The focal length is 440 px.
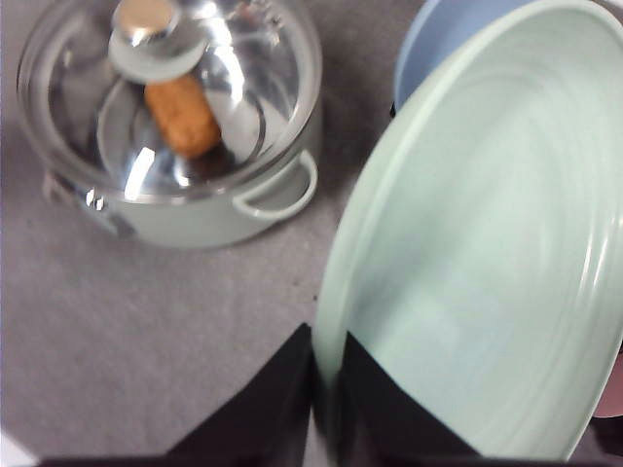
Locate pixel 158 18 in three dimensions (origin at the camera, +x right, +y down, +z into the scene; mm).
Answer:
(-111, -146, 303)

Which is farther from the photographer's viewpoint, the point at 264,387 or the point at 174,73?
the point at 174,73

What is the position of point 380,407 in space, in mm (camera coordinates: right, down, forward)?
(11, 32, 80)

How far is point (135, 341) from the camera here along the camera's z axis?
41.4cm

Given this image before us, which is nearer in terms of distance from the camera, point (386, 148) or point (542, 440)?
point (386, 148)

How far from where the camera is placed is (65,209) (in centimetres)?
45.4

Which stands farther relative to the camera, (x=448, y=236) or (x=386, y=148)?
(x=448, y=236)

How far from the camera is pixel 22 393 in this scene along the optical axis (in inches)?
15.62

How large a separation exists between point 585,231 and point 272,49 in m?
0.304

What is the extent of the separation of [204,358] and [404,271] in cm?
31.6

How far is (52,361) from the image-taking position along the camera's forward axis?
40.6 cm

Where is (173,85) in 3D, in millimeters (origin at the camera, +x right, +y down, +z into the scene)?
(-130, -131, 394)

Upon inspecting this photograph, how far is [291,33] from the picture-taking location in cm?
37.4

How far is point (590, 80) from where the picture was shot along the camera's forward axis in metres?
0.160

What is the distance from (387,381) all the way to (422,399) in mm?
78

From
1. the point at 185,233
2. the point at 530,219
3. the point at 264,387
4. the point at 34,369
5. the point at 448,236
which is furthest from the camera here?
the point at 34,369

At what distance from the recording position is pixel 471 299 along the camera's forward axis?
0.172m

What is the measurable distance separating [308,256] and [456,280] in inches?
11.38

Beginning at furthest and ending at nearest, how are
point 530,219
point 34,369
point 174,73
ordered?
point 34,369
point 174,73
point 530,219

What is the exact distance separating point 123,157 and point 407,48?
0.281 m

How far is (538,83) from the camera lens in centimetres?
15.2

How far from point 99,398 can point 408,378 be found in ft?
1.145

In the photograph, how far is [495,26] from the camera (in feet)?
0.360
